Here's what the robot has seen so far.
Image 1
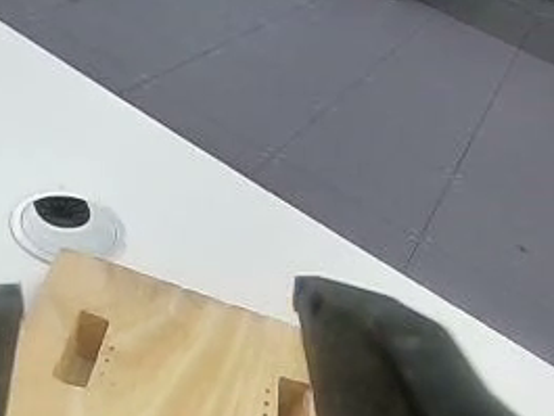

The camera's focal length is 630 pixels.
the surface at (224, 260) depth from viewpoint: 11.3 in.
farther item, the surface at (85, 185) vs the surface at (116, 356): The surface at (85, 185).
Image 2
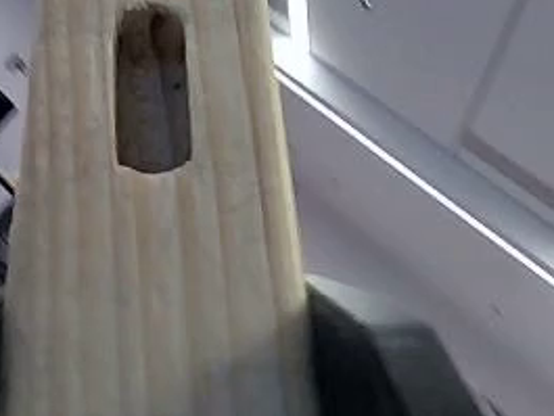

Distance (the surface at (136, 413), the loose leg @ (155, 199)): 1.1 in.
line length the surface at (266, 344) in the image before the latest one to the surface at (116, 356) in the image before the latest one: 2.3 in.
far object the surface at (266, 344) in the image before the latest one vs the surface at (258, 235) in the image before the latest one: The surface at (258, 235) in the image before the latest one.
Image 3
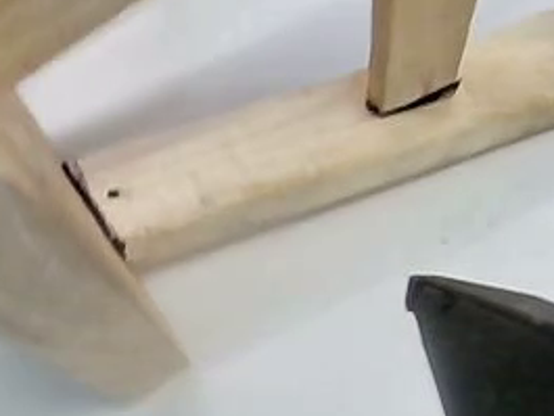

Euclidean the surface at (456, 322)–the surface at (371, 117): 4.9 in.
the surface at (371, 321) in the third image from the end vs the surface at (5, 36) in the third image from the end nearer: The surface at (371, 321) in the third image from the end.
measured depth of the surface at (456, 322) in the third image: 3.7 in.
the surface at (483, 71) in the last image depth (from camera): 8.7 in.
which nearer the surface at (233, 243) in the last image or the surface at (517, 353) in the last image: The surface at (517, 353) in the last image.
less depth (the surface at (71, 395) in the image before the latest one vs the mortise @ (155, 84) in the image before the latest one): The surface at (71, 395) in the image before the latest one.
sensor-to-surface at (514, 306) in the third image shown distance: 3.3 in.
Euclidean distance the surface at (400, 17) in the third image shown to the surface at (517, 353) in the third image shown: 5.0 in.
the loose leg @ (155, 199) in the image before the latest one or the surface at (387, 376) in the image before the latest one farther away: The loose leg @ (155, 199) in the image before the latest one.
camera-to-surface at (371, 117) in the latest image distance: 8.3 in.
